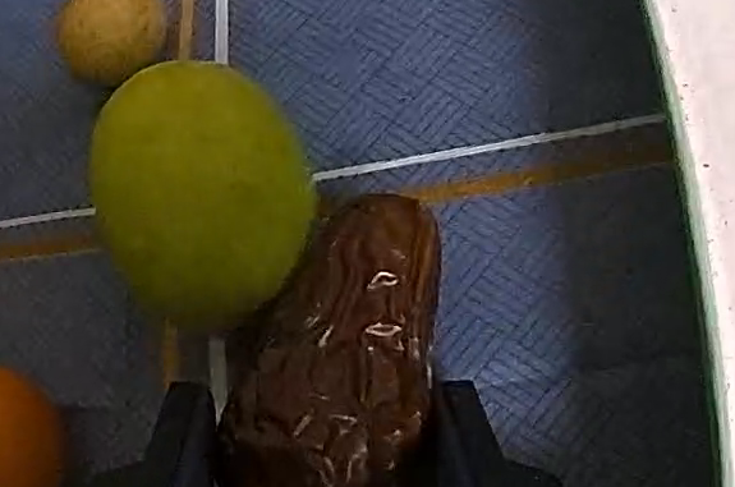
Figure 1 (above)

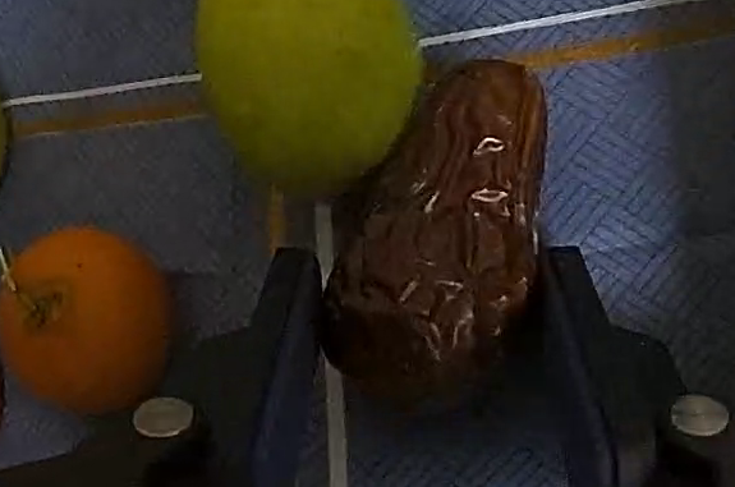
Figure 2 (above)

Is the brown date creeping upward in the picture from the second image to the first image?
No.

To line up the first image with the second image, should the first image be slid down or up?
Up.

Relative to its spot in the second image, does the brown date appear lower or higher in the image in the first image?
Lower.

